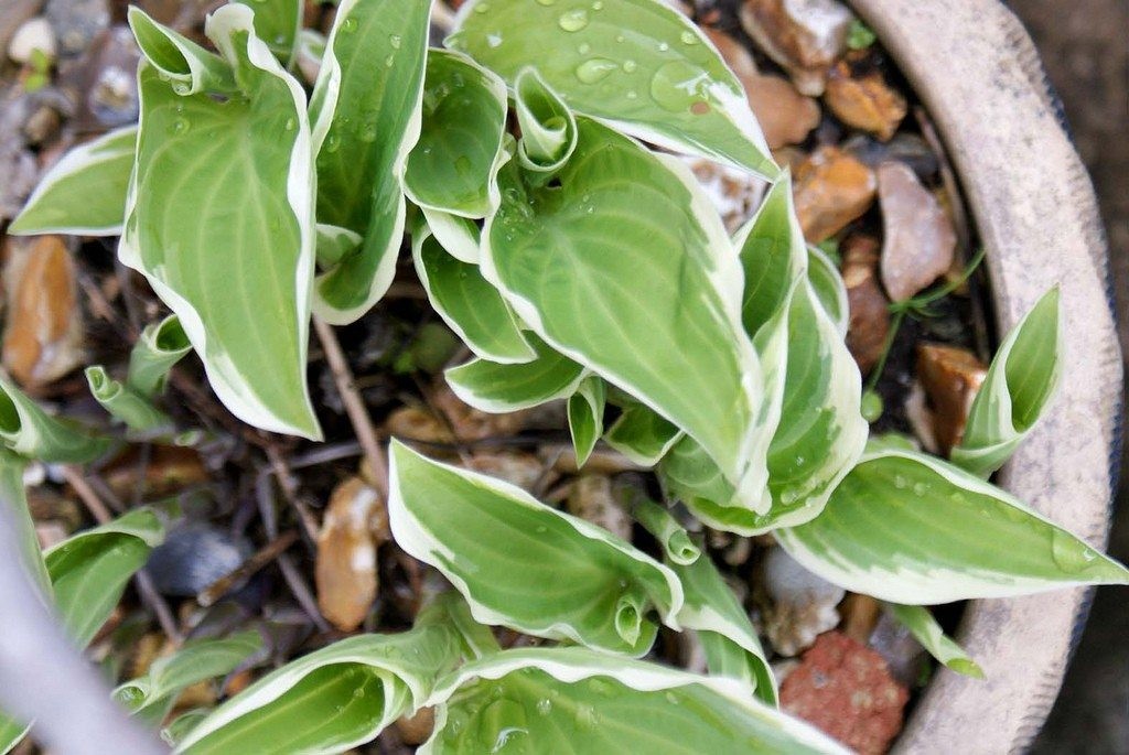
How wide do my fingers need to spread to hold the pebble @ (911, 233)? 1.5cm
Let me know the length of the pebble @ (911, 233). 2.8cm
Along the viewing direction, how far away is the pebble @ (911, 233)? 30.2cm
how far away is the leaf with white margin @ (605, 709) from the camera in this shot 23.2cm
